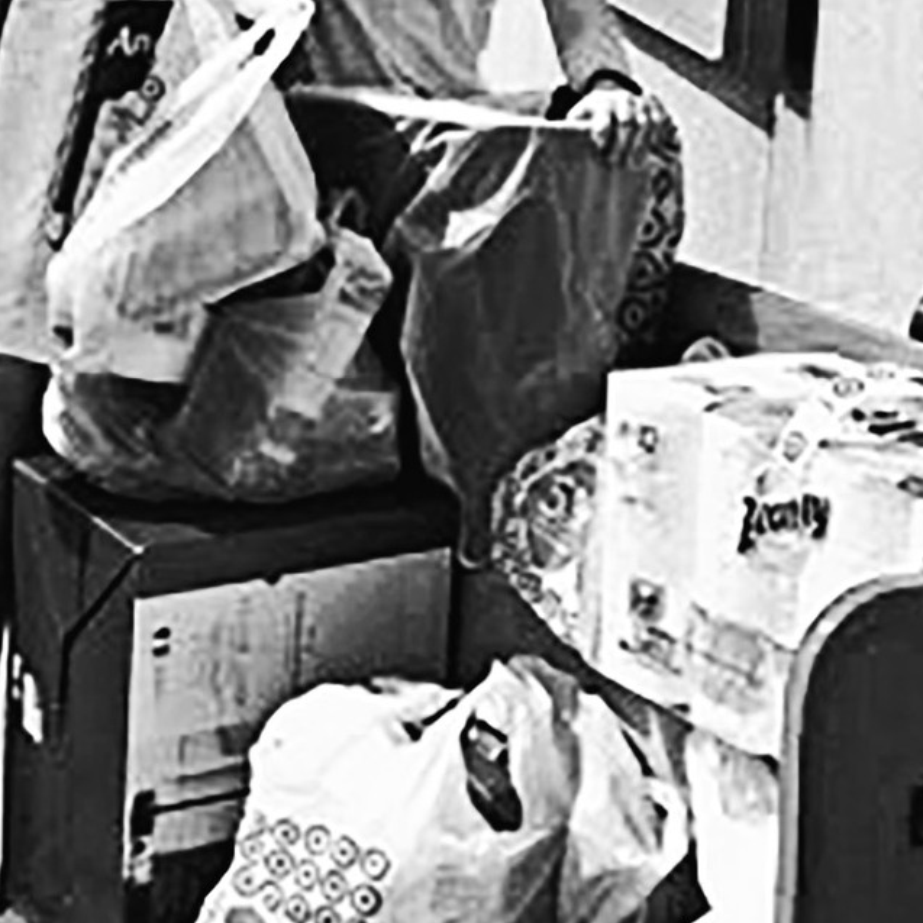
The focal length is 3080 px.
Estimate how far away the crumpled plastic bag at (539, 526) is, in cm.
328.9
